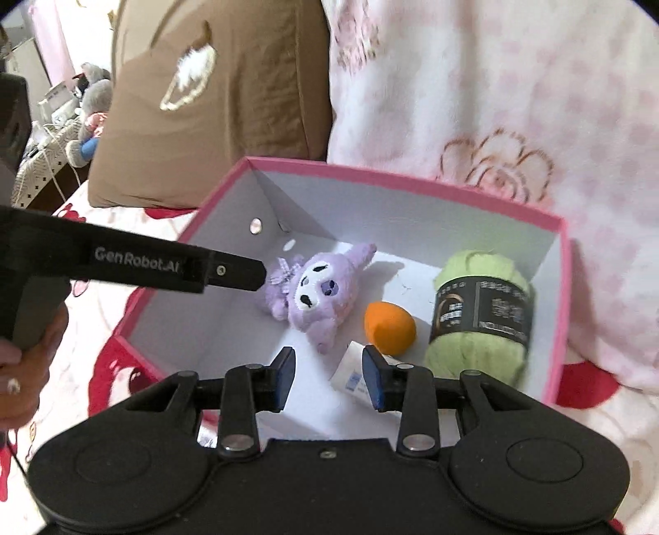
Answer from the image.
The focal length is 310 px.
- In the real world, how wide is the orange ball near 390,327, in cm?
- 4.1 cm.
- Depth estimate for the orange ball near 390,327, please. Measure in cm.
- 23.3 cm.
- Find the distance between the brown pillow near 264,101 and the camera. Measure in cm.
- 28.2 cm.
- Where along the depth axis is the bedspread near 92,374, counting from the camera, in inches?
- 12.2 in.
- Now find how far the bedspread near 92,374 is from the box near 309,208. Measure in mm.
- 356 mm.
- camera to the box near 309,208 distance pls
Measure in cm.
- 29.5 cm.
